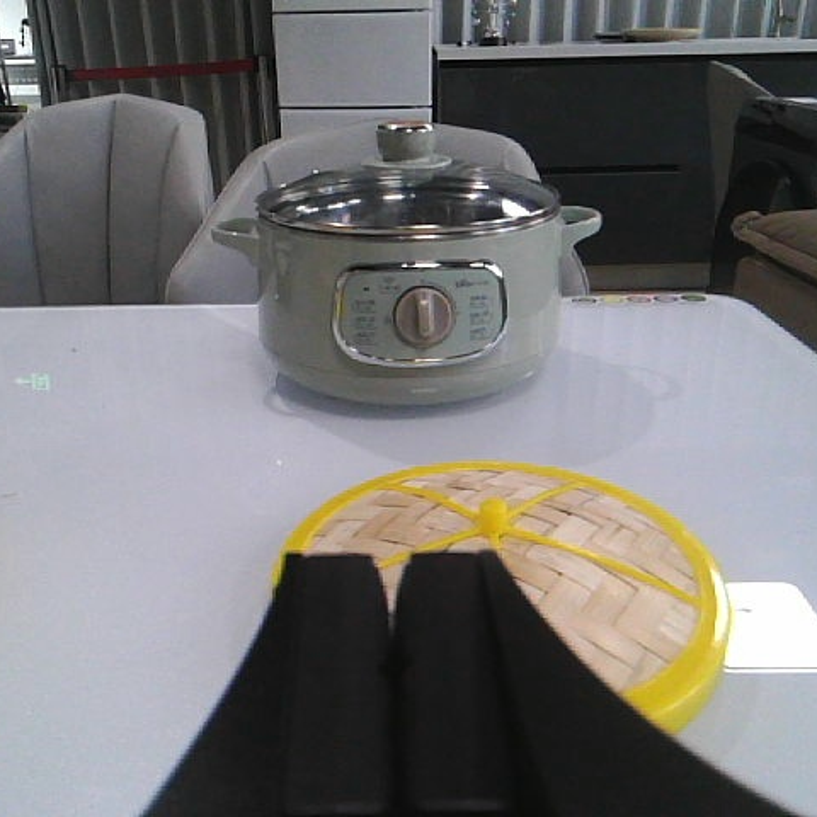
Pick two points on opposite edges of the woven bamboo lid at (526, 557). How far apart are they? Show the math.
Physical span ~ 20.8 cm
Endpoints: (361, 485), (724, 643)
Span in the image = sqrt((724 - 361)**2 + (643 - 485)**2) = 396 px
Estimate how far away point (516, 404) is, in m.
0.642
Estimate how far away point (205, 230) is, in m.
0.997
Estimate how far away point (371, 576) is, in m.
0.107
